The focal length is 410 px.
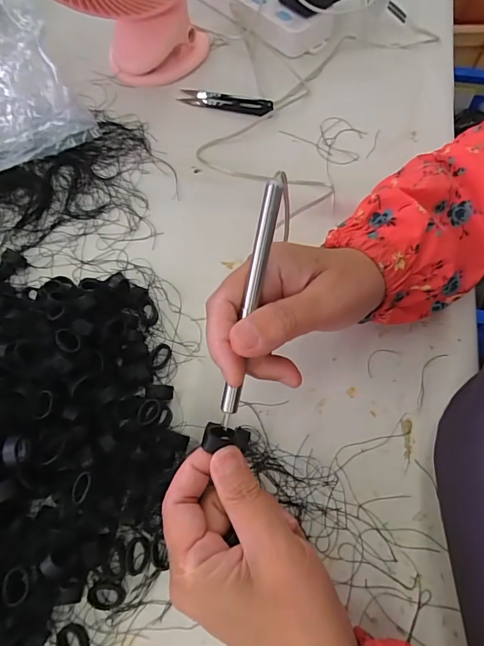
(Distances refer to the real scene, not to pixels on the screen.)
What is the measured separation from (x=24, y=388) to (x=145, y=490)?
10.7 centimetres

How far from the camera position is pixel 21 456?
0.861 ft

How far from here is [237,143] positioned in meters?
0.402

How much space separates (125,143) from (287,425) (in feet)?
1.009

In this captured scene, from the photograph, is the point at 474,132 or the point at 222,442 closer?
the point at 222,442

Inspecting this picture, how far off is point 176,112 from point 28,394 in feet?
1.026

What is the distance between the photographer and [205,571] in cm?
19.2

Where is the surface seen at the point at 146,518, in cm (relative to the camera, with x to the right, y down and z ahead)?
(-6.4, 13.1, 27.5)

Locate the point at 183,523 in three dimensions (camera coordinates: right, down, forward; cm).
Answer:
(-2.9, 10.2, 20.7)

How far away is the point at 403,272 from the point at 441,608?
0.693 feet

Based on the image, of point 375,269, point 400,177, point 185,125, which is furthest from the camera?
point 185,125

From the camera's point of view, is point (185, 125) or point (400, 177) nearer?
point (400, 177)

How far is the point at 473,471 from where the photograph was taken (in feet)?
0.754

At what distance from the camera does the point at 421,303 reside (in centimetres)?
28.1

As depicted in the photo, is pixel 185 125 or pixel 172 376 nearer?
pixel 172 376

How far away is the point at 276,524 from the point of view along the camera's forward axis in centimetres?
20.5

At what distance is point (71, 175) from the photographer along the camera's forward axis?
15.14 inches

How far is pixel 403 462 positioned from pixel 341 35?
0.452 m

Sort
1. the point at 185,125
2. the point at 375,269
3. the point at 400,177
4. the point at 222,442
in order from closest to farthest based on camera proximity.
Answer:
the point at 222,442 → the point at 375,269 → the point at 400,177 → the point at 185,125

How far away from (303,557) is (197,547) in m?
0.052

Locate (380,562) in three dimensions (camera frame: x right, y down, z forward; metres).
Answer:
(0.091, 0.157, 0.262)

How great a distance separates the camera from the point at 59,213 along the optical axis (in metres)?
0.378

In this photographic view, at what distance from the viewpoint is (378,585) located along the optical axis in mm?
257
